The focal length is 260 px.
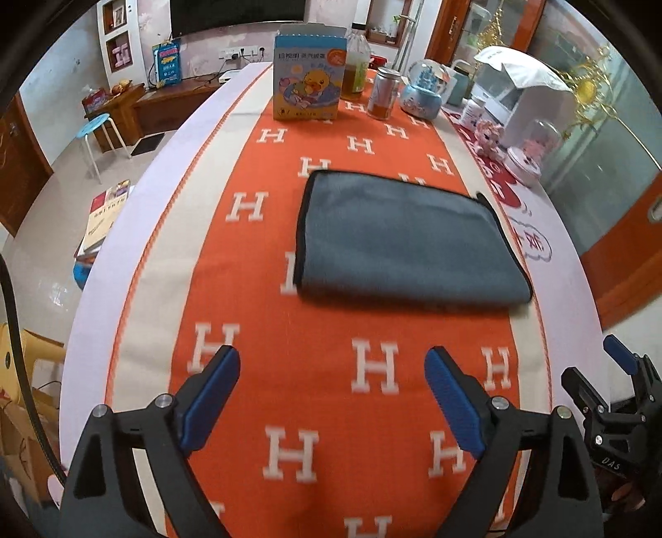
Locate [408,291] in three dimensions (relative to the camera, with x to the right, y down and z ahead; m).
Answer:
(0.077, 0.011, 0.241)

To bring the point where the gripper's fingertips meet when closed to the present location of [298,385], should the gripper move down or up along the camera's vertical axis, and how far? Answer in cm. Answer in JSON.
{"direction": "down", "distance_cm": 5.7}

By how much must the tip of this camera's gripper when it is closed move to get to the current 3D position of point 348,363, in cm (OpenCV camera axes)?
(1.7, 4.1, 9.3)

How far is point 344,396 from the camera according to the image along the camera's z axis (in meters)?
0.209

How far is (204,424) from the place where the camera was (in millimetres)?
71

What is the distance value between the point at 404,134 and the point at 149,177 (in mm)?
475

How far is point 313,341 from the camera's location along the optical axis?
230 millimetres

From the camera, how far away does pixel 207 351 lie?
8.30 inches

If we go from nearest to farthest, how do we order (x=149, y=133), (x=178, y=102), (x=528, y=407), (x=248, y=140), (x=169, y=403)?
1. (x=169, y=403)
2. (x=528, y=407)
3. (x=248, y=140)
4. (x=178, y=102)
5. (x=149, y=133)

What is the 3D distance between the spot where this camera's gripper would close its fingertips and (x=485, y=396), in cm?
8.1

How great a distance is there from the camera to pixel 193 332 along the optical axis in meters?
0.217

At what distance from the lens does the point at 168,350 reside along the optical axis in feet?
0.669

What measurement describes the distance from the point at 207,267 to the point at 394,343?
209mm

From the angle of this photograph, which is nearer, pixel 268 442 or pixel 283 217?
pixel 268 442

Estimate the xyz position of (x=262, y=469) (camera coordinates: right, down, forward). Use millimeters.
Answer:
(-57, 161, 168)

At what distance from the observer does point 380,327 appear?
243 millimetres

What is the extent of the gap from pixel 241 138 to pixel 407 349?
410 mm

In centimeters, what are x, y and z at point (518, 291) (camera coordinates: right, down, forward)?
(23.7, 1.3, 25.5)

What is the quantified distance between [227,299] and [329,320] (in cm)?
10.4

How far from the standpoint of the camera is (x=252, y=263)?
10.25 inches

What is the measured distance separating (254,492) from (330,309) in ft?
0.627

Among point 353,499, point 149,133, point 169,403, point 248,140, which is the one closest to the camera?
point 169,403

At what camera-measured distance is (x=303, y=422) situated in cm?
19.4

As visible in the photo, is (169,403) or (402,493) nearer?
(169,403)

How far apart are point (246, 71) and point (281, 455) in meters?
0.934

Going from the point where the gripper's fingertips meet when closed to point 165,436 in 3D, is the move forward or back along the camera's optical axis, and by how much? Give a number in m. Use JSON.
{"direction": "back", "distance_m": 0.078}

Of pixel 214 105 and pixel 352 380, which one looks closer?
pixel 352 380
